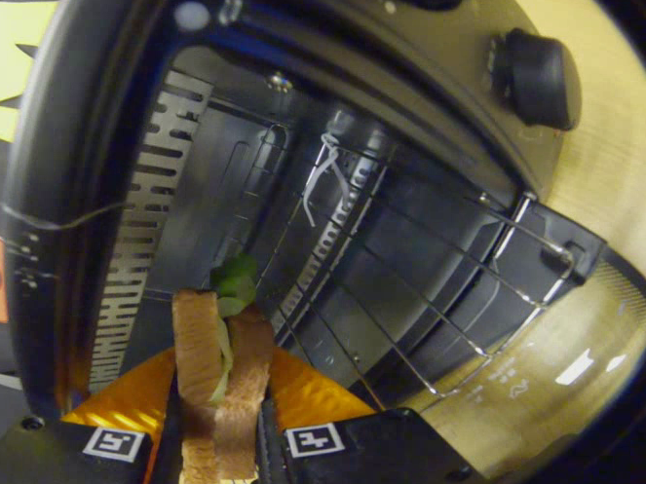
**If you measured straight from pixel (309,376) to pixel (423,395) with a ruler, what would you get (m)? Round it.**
Roughly 0.11 meters.

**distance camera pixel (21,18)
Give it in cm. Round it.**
Roughly 19 centimeters from the viewpoint.

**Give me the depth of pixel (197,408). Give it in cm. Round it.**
It's roughly 8 centimeters from the lens.

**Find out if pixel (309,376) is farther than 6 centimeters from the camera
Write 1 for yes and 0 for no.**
1

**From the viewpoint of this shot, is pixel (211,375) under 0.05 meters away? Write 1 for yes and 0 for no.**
0

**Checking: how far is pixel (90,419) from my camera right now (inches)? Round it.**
2 inches or so.

